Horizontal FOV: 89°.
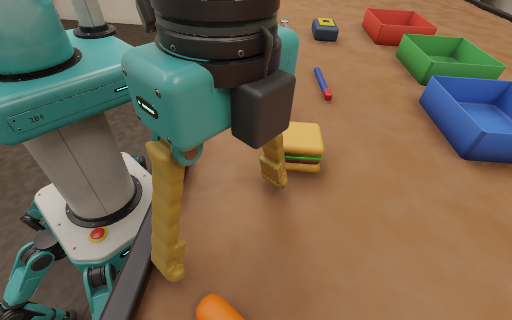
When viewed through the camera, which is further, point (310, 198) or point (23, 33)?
point (23, 33)

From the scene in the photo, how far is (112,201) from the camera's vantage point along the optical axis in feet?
2.295

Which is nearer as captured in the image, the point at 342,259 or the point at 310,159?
the point at 342,259

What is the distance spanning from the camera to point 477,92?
0.454m

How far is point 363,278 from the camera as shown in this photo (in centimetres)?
23.5

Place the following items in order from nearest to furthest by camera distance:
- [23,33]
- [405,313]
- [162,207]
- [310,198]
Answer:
1. [162,207]
2. [405,313]
3. [310,198]
4. [23,33]

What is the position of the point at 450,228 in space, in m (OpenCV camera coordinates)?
(0.208, 0.073, 0.278)

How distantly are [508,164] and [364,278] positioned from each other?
0.296m

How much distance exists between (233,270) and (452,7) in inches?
52.58

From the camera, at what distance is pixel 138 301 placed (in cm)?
20.3

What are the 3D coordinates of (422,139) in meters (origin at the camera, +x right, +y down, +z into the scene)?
(0.250, -0.031, 0.391)

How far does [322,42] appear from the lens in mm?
676

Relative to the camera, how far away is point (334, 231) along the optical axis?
10.59 inches

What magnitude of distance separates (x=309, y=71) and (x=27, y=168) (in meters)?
1.613

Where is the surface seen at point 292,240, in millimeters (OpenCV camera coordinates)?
(36, 80, 259)

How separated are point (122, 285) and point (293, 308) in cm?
13.9

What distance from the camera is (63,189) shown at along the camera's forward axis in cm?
62.7

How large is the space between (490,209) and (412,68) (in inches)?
14.11

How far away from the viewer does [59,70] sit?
0.458 meters

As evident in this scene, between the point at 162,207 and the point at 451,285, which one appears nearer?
the point at 162,207

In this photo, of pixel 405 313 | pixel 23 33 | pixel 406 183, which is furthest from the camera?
pixel 23 33

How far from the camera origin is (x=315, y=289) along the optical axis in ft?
0.742

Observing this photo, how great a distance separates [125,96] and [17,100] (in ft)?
0.536
